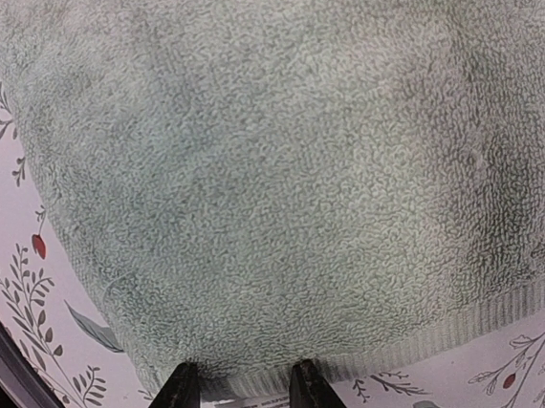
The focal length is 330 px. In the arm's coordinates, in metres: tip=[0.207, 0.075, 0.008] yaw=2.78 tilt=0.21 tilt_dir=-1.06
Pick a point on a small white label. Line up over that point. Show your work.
Small white label: at (263, 407)
Going straight down, the gripper lands at: (245, 372)
Error right in the image ≈ 0.006 m
Error up in the image ≈ -0.020 m
Image right, in the arm's axes = (cos(yaw), sin(yaw)) = (cos(2.78), sin(2.78)) = (-0.935, 0.354)
Image up, in the arm's axes = (-sin(yaw), cos(yaw)) = (-0.354, -0.935)
Move = error right · image right + error up · image up = 0.006 · (-0.935, 0.354) + (-0.020) · (-0.354, -0.935) = (0.001, 0.021) m
Target = tip + move = (0.207, 0.075) + (0.001, 0.021) = (0.208, 0.096) m
Distance to move = √(0.001² + 0.021²) = 0.021 m
Lined up before moving (within 0.02 m)? 0.021 ≥ 0.02, so no
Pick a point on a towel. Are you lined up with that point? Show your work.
Towel: at (287, 172)
Going straight down, the gripper lands at: (245, 372)
Error right in the image ≈ 0.010 m
Error up in the image ≈ 0.063 m
Image right, in the arm's axes = (cos(yaw), sin(yaw)) = (cos(2.78), sin(2.78)) = (-0.935, 0.354)
Image up, in the arm's axes = (-sin(yaw), cos(yaw)) = (-0.354, -0.935)
Move = error right · image right + error up · image up = 0.010 · (-0.935, 0.354) + 0.063 · (-0.354, -0.935) = (-0.032, -0.055) m
Target = tip + move = (0.207, 0.075) + (-0.032, -0.055) = (0.175, 0.020) m
Distance to move = √((-0.032)² + (-0.055)²) = 0.064 m
Lined up (within 0.02 m)? 0.064 ≥ 0.02, so no
